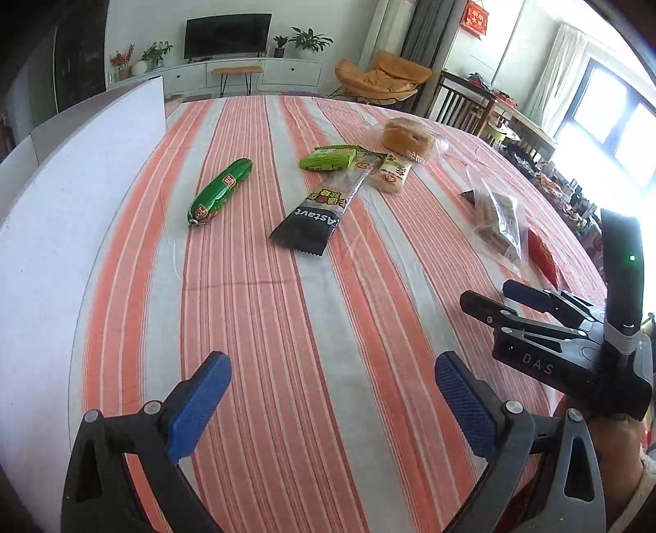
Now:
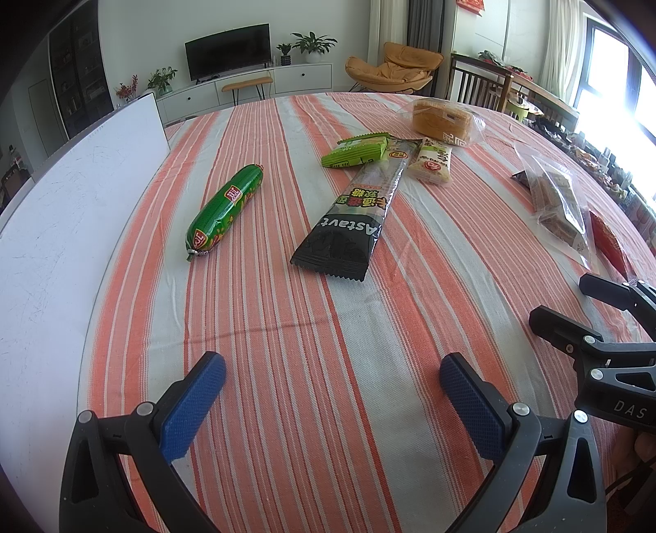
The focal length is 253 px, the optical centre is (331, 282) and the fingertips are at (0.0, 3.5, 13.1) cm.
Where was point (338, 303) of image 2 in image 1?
[301, 269]
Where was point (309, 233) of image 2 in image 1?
[284, 219]
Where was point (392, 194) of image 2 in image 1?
[351, 197]
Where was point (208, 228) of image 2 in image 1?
[208, 205]
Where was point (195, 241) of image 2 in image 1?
[197, 213]
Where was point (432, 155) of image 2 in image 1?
[391, 169]
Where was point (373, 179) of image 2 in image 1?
[338, 183]
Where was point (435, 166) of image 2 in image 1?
[392, 178]
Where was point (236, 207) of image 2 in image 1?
[230, 191]
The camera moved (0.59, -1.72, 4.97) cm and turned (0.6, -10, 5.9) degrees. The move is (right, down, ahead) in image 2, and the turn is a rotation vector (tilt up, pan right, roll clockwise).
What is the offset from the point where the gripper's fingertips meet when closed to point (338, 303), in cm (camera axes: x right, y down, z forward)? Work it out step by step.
Match in image 1: (301, 269)
Lens distortion: small
Corrected for the turn = (301, 269) rotated by (-0.6, 10, -5.9) degrees = (344, 273)
Shift in y = 273 - 303 = -30 px
Pixels from centre = 273 - 282 = -9 px
Depth = (focal length · move down - pixels from centre · move ahead) / shift = (253 · (-1.72) - (-9) · 4.97) / (-30) = (-435.16 - (-44.73)) / (-30) = -390.43 / (-30) = 13.0 cm
Right of the camera = (x - centre x) · depth / focal length = (338 - 331) · 13.0 / 253 = 0.4 cm
Down from the camera = (y - centre y) · depth / focal length = (303 - 282) · 13.0 / 253 = 1.1 cm
From the fingertips = (right, down, depth) - fingertips = (0.4, 1.1, 13.0) - (0.0, 3.5, 13.1) = (0.4, -2.4, -0.1) cm
Between the fingers? no
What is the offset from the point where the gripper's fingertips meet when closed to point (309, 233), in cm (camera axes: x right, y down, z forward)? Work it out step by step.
Match in image 1: (284, 219)
Lens distortion: too large to triangulate
Depth by eye ≈ 15.0 cm
Right of the camera = (x - centre x) · depth / focal length = (309 - 331) · 15.0 / 253 = -1.3 cm
Down from the camera = (y - centre y) · depth / focal length = (233 - 282) · 15.0 / 253 = -2.9 cm
From the fingertips = (right, down, depth) - fingertips = (-1.3, -2.9, 15.0) - (0.0, 3.5, 13.1) = (-1.3, -6.4, 1.9) cm
Between the fingers? no
